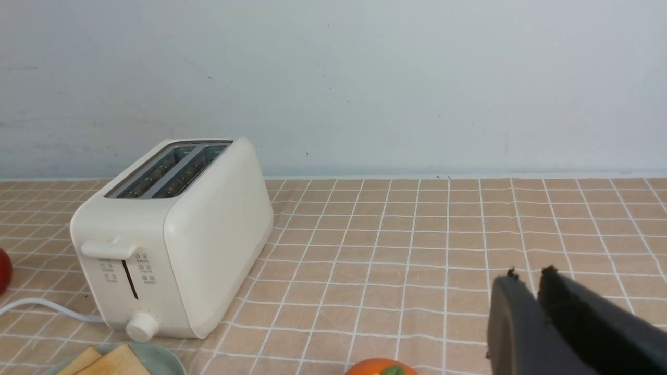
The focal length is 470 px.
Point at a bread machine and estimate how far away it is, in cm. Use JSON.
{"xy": [208, 234], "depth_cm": 49.6}
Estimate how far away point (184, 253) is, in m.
0.46
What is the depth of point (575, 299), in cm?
9.5
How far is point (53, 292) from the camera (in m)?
0.65
